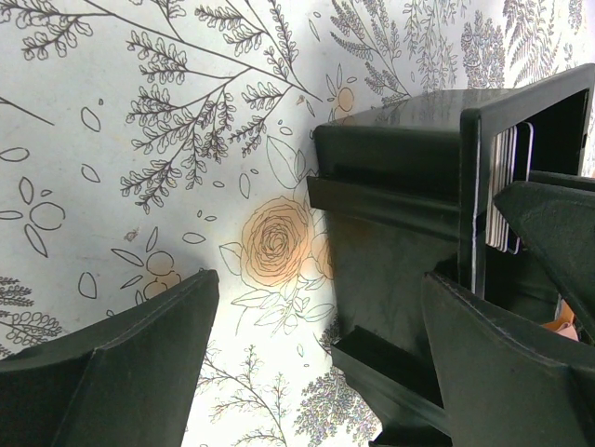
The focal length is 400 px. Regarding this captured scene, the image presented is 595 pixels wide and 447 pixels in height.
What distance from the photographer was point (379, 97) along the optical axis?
0.643ft

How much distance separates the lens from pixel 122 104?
0.398ft

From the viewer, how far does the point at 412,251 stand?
0.148 metres

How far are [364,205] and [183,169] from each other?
6.7 cm

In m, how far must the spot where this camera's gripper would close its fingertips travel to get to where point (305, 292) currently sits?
0.043

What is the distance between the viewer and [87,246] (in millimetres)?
123

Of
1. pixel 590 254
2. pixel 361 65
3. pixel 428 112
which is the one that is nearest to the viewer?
pixel 590 254

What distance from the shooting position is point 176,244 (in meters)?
0.142

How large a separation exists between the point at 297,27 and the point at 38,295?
5.02 inches

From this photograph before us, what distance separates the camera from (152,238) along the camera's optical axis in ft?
0.444

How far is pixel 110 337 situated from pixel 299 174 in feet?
0.343

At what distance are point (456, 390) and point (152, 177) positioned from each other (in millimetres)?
112

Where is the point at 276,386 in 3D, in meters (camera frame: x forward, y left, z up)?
(0.190, 0.010, -0.077)

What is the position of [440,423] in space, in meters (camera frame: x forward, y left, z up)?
(0.159, -0.059, -0.082)

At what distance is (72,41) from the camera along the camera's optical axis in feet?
0.361

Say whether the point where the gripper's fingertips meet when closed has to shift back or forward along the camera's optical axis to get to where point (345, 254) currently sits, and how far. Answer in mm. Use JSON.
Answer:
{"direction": "forward", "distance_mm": 35}

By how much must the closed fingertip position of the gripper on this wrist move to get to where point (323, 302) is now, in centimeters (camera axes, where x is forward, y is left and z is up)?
(5.1, -0.5, -1.9)

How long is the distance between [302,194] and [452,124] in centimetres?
6.9

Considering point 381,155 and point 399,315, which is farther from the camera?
point 399,315

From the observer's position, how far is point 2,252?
0.110 meters

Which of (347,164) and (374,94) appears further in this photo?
(374,94)

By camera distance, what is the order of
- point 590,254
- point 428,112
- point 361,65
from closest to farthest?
point 590,254 → point 428,112 → point 361,65

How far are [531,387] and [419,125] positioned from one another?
93 mm

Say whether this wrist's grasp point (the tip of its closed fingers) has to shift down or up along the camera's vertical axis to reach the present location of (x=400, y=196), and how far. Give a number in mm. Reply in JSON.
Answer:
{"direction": "up", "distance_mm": 30}

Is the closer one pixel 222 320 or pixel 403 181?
pixel 403 181

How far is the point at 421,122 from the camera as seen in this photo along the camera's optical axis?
5.56 inches

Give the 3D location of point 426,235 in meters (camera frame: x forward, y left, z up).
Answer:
(0.138, -0.046, -0.004)
